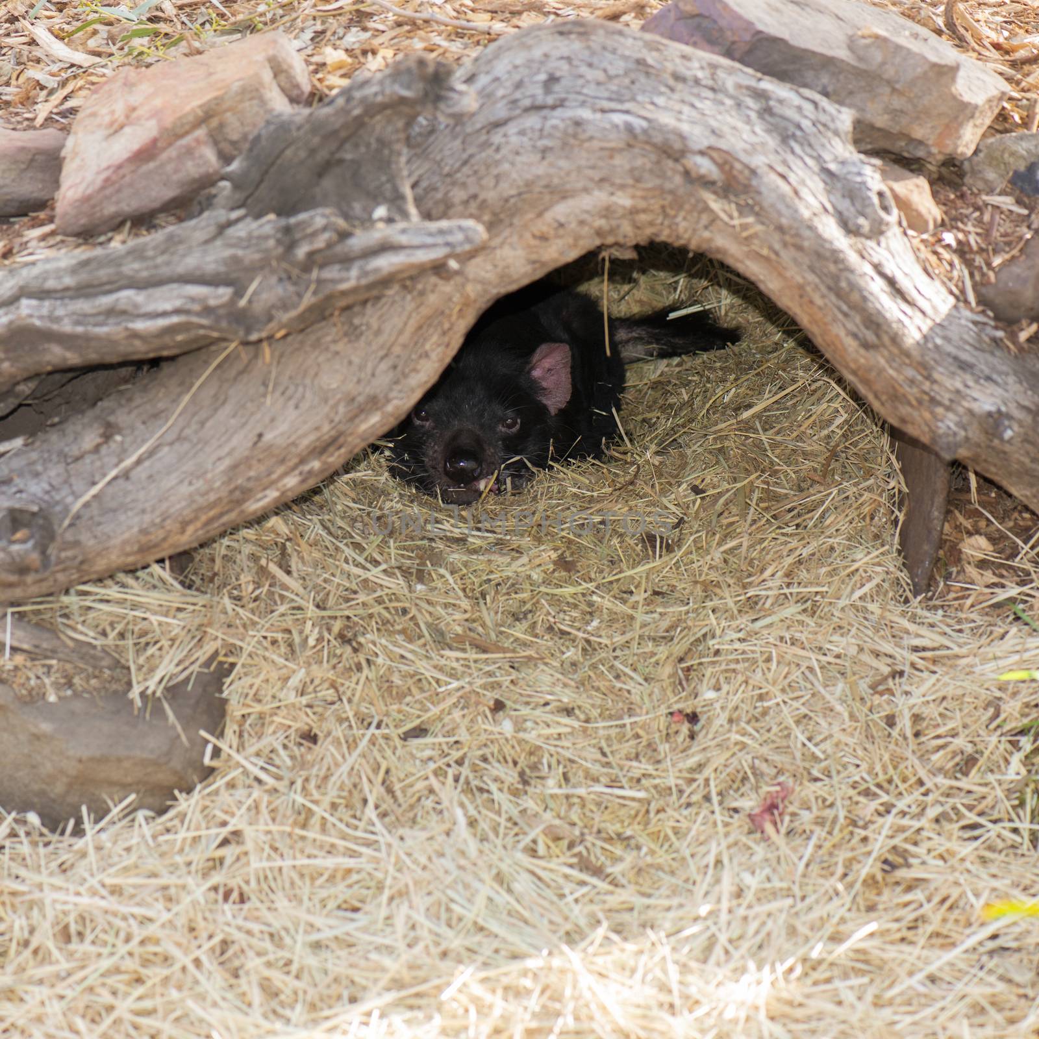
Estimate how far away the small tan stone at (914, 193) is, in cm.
311.9
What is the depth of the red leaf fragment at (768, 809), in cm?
305.3
